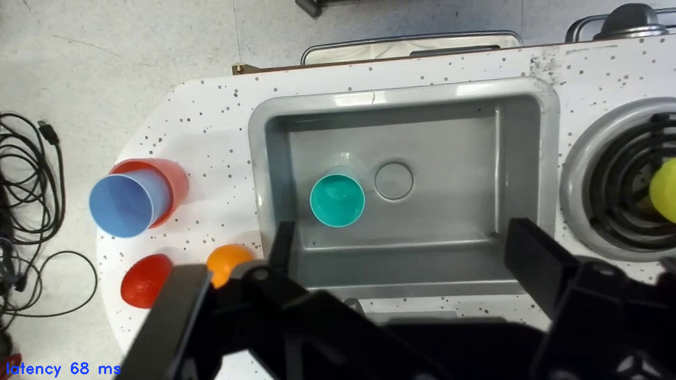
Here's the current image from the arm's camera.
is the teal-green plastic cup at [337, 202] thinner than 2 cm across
No.
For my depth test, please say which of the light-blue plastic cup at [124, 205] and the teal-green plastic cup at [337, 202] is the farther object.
The teal-green plastic cup.
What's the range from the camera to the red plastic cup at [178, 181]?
~32.2 cm.
